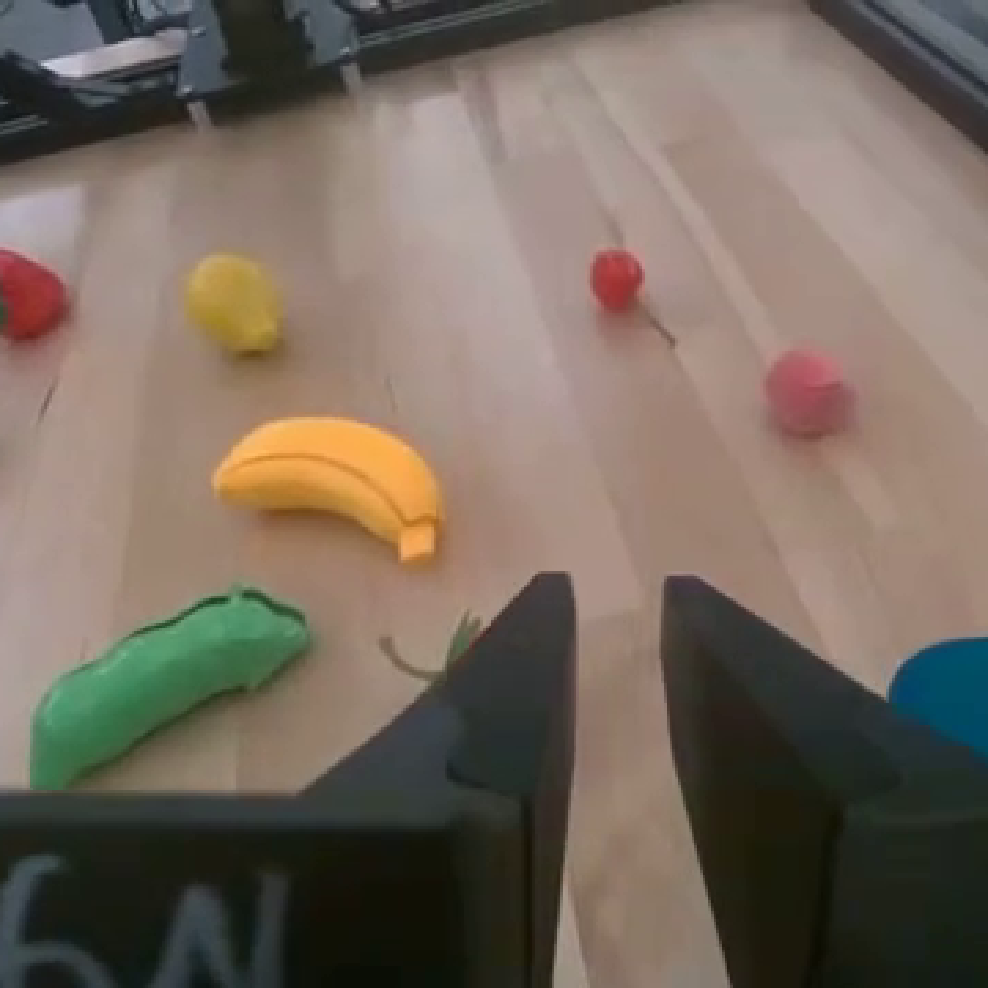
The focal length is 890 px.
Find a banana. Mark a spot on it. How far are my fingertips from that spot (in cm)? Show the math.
Where the fingertips would meet: pixel (617, 640), depth ≈ 10.9 cm
Banana: pixel (311, 465), depth ≈ 32.8 cm
Ahead = object depth − fingertip depth = 32.8 − 10.9 = 21.9 cm
Right of the fingertips ≈ -9.1 cm
Down from the fingertips ≈ -2.7 cm
Straight-line distance = √(ahead² + right² + down²) = √(21.9² + (-9.1)² + (-2.7)²) = 23.9 cm
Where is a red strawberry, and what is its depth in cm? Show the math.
Location: (15, 292)
Opposite edges: (1, 332), (24, 256)
Span in pixels = √((24 − 1)² + (332 − 256)²) = 79 px
Actual span ≈ 4.0 cm
Distance = focal length × actual span ÷ span in pixels = 890 × 4.0 ÷ 79 = 45.1 cm
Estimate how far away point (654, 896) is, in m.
0.237
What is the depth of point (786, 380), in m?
0.335
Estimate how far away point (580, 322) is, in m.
0.407
